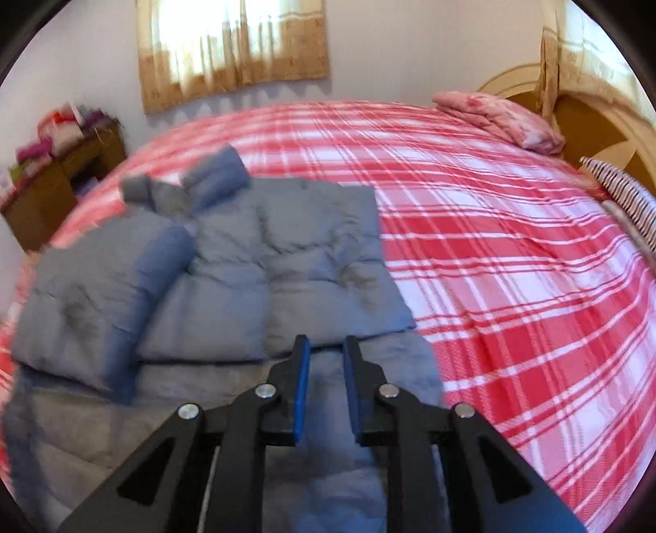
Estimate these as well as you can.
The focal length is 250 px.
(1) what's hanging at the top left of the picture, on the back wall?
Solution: it's a tan and cream curtain with light coming through it.
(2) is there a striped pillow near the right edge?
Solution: yes, there is
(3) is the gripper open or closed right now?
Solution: it's open
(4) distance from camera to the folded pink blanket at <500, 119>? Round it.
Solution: about 64 centimetres
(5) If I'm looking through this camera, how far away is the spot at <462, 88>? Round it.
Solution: about 124 centimetres
